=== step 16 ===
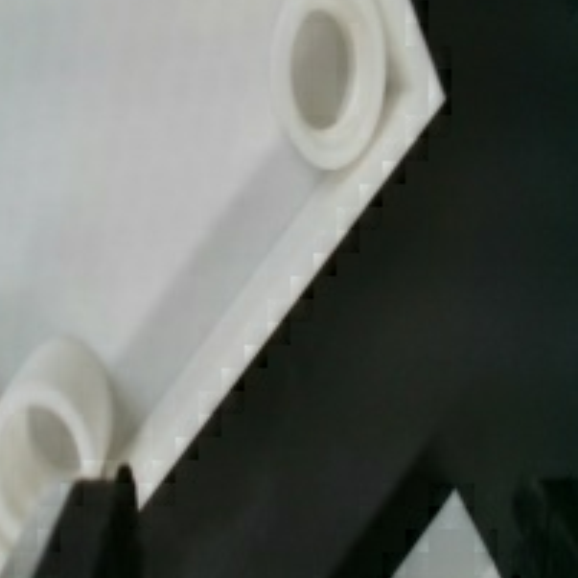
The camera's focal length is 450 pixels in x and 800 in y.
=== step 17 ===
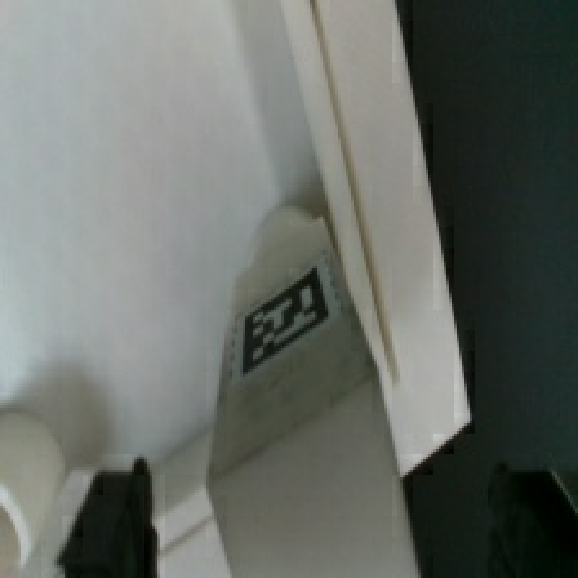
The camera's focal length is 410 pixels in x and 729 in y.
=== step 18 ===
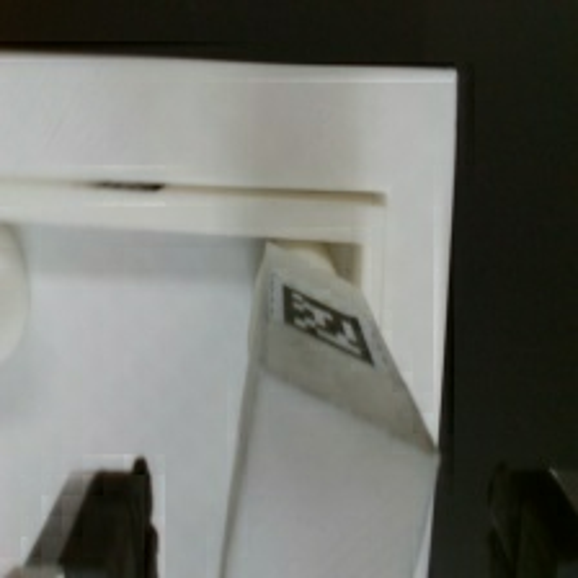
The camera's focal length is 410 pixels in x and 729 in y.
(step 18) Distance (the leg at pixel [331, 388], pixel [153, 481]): 11.4 centimeters.
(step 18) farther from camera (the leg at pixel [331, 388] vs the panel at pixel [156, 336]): The panel.
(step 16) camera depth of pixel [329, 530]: 18.8 centimeters.
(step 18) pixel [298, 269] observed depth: 11.8 centimeters.
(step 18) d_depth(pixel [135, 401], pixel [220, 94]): 3.6 centimeters.
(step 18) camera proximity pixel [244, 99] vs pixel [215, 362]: Pixel [244, 99].
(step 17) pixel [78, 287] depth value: 14.8 centimeters.
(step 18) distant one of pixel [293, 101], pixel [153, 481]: Pixel [153, 481].
